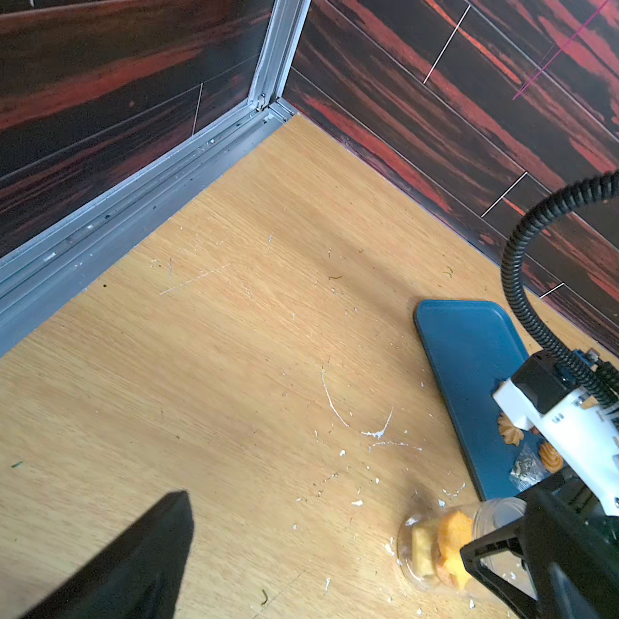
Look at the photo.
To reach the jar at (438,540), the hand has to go right.
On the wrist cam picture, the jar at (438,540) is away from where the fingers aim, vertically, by 8.5 in down.
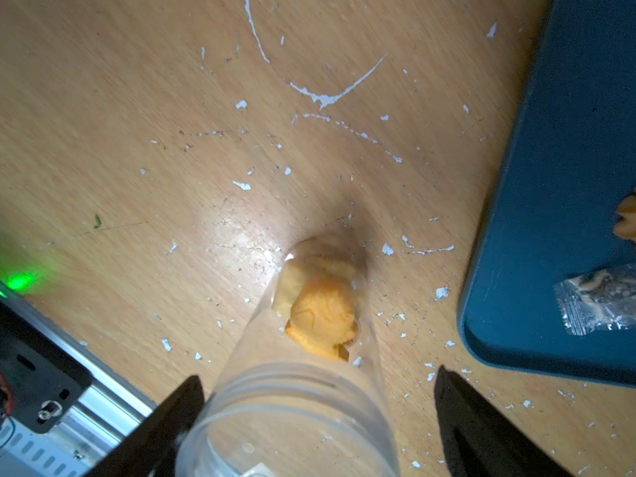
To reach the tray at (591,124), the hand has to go right.
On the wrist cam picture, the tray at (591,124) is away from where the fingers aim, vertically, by 2.9 in up.
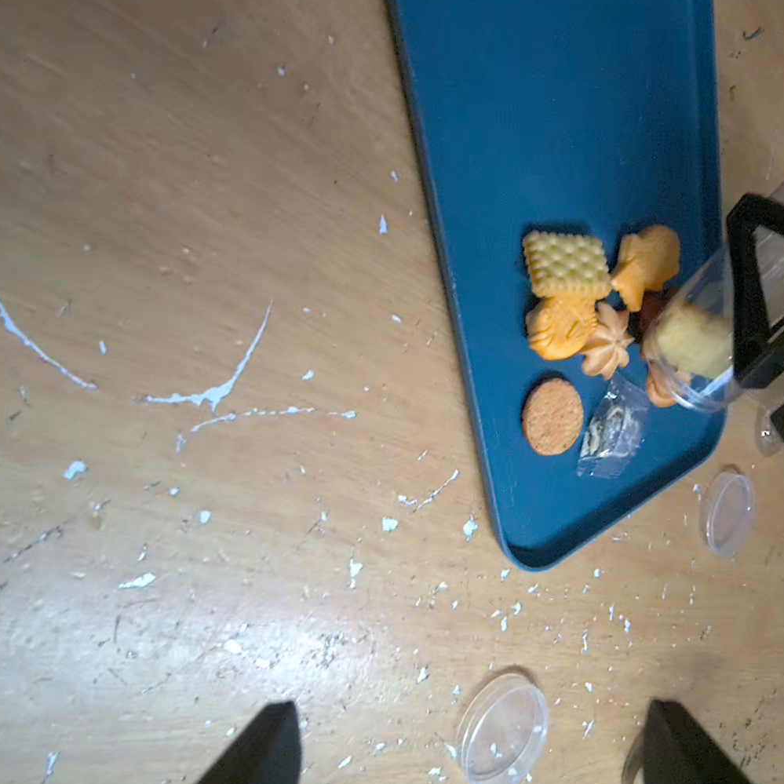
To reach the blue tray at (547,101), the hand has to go right.
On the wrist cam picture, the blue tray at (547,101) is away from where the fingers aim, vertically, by 4.2 in up.
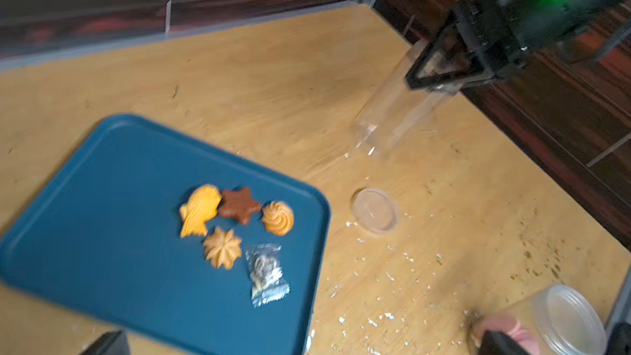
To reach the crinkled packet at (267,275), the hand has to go left.
